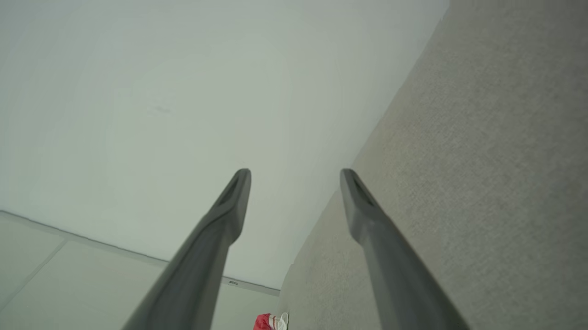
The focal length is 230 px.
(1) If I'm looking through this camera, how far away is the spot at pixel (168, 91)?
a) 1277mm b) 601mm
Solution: b)
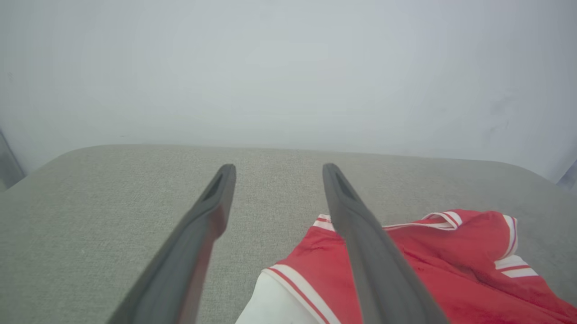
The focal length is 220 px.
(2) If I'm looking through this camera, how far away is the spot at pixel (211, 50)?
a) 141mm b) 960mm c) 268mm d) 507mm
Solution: d)
